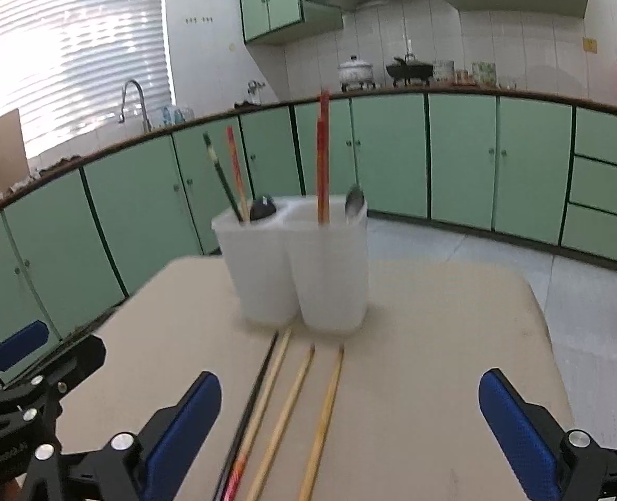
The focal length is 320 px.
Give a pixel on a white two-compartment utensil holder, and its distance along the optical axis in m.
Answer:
[297,270], 0.293 m

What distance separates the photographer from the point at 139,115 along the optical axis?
1.73m

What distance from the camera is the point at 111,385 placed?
28.7 cm

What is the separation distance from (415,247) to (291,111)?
120.8 centimetres

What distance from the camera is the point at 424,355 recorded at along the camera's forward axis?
0.27 metres

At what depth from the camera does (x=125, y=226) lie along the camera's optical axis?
4.450ft

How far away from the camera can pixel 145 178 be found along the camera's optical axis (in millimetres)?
1374

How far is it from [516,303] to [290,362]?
25.1cm

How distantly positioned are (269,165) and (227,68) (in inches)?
36.84

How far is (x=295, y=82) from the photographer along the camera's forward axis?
8.264ft

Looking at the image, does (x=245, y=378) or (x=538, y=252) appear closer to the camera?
(x=245, y=378)

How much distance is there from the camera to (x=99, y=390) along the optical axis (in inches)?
11.08

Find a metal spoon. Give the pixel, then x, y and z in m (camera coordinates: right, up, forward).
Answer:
(355, 202), at (0.043, 0.046, 0.298)

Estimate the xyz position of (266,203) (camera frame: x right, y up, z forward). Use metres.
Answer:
(-0.046, 0.051, 0.345)

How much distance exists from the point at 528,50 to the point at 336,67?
140.5 centimetres

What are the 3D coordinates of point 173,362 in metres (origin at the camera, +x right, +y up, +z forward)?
(-0.148, -0.116, 0.311)

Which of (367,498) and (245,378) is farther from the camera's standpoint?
(245,378)

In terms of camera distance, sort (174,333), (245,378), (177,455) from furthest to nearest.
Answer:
(174,333) > (245,378) > (177,455)

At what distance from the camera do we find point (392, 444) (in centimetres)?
19.2
